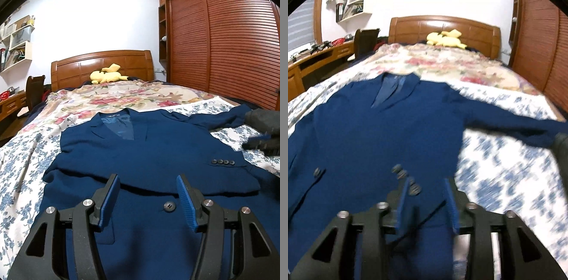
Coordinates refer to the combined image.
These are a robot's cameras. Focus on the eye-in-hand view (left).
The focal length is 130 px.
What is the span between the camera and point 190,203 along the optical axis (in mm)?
67

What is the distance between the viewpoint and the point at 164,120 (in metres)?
0.464

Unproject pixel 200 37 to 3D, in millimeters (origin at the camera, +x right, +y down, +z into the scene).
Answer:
(545, -978, 880)

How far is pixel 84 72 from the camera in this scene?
1.471m

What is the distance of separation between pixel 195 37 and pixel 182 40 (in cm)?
22.4

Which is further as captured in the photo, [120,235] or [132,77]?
[132,77]

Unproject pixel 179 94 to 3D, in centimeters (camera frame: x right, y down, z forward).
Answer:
(27.3, -32.5, 87.2)

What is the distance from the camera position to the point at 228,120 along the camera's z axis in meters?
0.454

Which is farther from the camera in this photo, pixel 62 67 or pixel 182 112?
pixel 62 67

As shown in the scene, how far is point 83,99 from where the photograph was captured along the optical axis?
1.015m

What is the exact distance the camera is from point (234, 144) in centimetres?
34.2

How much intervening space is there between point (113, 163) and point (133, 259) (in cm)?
19.5

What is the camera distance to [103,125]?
474 millimetres

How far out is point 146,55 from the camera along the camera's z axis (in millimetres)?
1682

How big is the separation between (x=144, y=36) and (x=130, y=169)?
2091 millimetres

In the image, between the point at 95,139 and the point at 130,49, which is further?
the point at 130,49

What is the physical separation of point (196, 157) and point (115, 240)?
0.758ft
